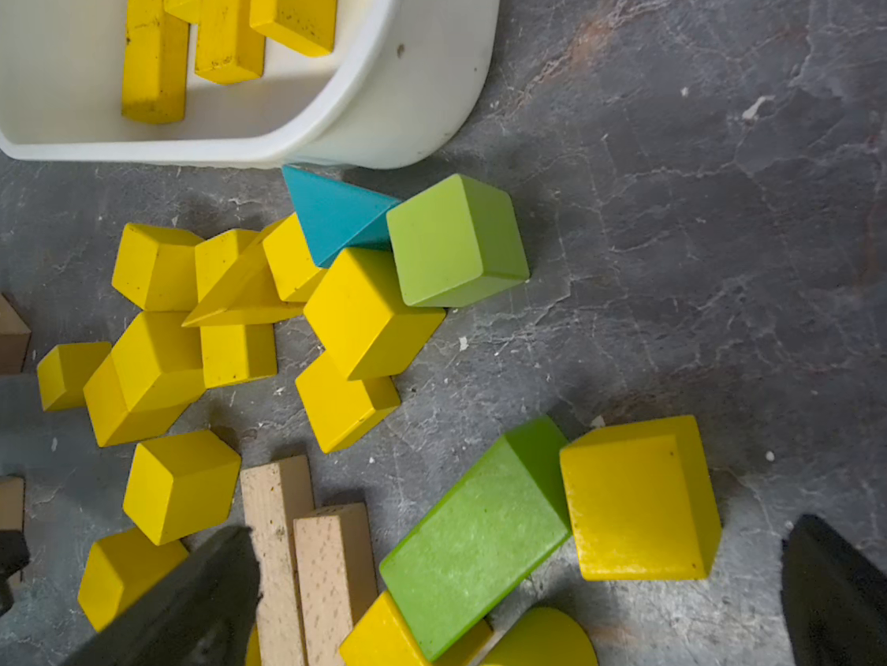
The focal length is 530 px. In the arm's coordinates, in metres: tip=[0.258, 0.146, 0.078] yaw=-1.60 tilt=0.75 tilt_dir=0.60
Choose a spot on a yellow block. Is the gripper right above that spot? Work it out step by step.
Yellow block: pixel (640, 503)
Going straight down, the gripper lands at: (591, 506)
Gap right in the image ≈ 0.012 m
Gap up in the image ≈ 0.002 m
Image right, in the arm's axes = (cos(yaw), sin(yaw)) = (cos(-1.60), sin(-1.60)) = (-0.029, -1.000)
Image up, in the arm's axes = (-sin(yaw), cos(yaw)) = (1.000, -0.029)
Move = gap right × image right + gap up × image up = 0.012 × (-0.029, -1.000) + 0.002 × (1.000, -0.029) = (0.002, -0.012) m
Goal = tip + move = (0.258, 0.146) + (0.002, -0.012) = (0.260, 0.134) m
Distance to move = √(0.002² + (-0.012)²) = 0.012 m
Lined up (within 0.02 m)? 0.012 < 0.02, so yes
